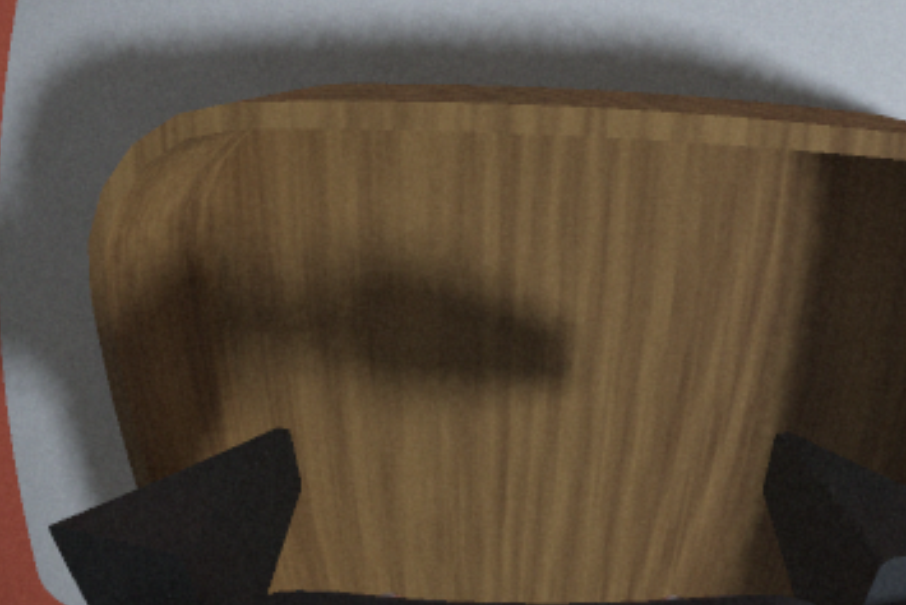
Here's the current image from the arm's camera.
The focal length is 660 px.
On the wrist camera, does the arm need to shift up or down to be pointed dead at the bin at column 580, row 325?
Up.

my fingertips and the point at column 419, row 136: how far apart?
77 mm.

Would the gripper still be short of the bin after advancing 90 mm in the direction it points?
Nope.

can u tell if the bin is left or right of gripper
Right.

